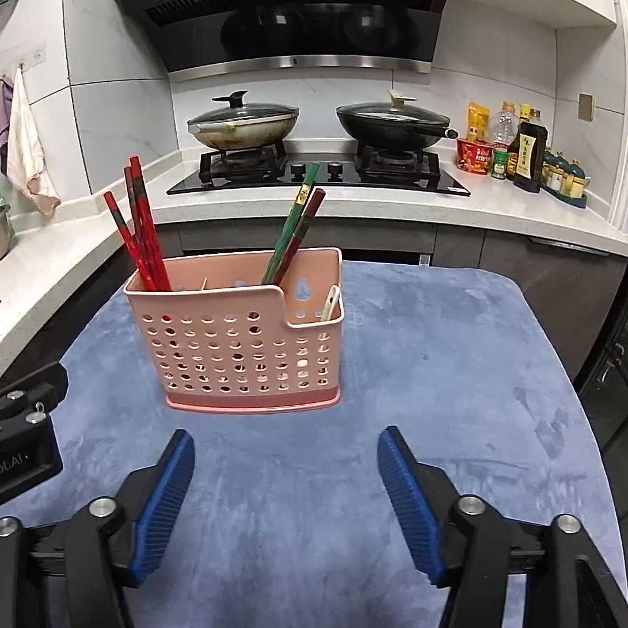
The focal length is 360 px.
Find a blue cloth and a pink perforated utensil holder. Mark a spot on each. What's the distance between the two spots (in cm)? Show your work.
Blue cloth: pixel (288, 593), depth ≈ 22.6 cm
Pink perforated utensil holder: pixel (233, 346), depth ≈ 30.9 cm
Offset in the image plane ≈ 19.5 cm
Depth offset = 30.9 - 22.6 = 8.3 cm
Straight-line distance = √(offset in the image plane² + depth offset²) = √(19.5² + 8.3²) = 21.2 cm
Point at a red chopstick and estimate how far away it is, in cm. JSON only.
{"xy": [109, 198], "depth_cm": 28.4}
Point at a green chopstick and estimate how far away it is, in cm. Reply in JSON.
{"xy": [269, 270], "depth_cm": 31.4}
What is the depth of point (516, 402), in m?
0.341
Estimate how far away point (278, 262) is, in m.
0.308
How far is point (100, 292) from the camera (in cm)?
64.2
